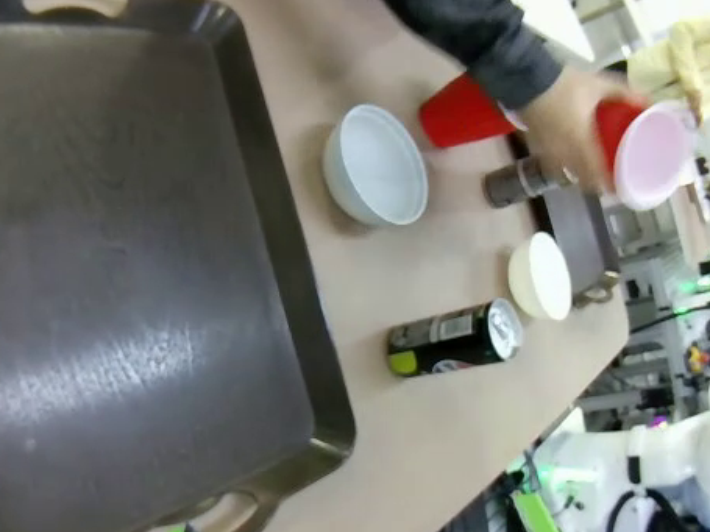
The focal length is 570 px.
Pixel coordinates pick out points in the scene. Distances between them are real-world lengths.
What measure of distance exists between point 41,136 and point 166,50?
14.3 centimetres

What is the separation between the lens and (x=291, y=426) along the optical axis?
17.26 inches

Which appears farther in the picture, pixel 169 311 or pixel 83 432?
pixel 169 311

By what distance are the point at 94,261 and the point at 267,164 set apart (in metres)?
0.167

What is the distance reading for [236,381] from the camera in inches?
16.18

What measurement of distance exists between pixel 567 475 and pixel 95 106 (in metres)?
1.087

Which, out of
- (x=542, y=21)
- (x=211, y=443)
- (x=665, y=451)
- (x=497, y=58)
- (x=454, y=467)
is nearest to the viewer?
(x=211, y=443)

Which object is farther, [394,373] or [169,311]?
[394,373]

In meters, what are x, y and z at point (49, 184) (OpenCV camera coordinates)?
(-0.201, -0.057, 0.336)

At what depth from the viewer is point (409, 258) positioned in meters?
0.608

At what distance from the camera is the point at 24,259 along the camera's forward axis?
1.022 feet

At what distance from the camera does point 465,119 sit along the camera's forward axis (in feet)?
2.031

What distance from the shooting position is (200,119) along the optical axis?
44.4 centimetres

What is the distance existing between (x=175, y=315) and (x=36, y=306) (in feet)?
0.337

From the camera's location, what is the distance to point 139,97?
407 mm

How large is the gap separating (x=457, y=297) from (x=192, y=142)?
361 millimetres

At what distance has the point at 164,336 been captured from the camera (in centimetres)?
37.7

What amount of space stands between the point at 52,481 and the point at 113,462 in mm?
44

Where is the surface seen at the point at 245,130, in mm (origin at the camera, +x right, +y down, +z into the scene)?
(-90, -115, 460)

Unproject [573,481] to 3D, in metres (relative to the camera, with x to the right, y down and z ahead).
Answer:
(0.463, 0.440, 1.064)

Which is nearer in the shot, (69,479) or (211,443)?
(69,479)

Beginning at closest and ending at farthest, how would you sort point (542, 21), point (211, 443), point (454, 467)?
1. point (211, 443)
2. point (454, 467)
3. point (542, 21)

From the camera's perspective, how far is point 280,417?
1.424 ft
